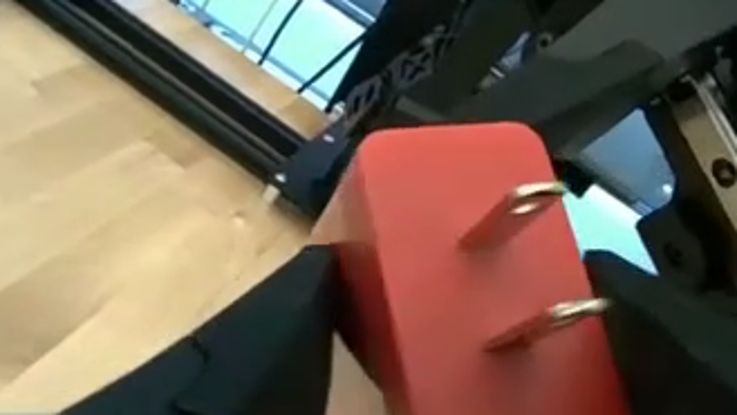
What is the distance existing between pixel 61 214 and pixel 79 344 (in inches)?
4.24

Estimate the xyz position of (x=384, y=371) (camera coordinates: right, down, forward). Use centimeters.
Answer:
(0.2, 1.9, 8.9)

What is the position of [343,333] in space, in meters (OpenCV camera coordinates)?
(-0.003, 0.017, 0.102)

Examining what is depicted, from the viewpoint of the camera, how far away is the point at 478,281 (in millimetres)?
88

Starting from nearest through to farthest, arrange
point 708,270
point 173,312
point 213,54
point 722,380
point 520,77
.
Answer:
point 722,380 < point 520,77 < point 708,270 < point 173,312 < point 213,54

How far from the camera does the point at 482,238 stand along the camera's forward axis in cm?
8.7

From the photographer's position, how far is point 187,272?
523mm

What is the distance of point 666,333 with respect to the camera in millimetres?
79

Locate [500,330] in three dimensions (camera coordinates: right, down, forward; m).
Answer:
(0.016, 0.014, 0.086)

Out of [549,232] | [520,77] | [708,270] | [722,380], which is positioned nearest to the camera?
[722,380]

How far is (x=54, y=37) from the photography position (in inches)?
25.48

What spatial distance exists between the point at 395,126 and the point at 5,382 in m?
0.310

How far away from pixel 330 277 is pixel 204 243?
0.471 meters

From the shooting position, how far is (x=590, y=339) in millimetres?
89

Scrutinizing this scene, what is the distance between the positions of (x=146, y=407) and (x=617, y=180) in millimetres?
931

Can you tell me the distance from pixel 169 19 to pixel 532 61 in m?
0.706

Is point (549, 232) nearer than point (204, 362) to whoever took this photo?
No

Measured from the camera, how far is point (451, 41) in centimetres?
54.6

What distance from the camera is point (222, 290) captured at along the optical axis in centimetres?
52.7

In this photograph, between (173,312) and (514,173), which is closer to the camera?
(514,173)

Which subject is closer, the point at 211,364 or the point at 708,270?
the point at 211,364

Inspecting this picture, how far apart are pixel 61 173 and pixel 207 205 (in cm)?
11.1

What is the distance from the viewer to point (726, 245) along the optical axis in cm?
15.5
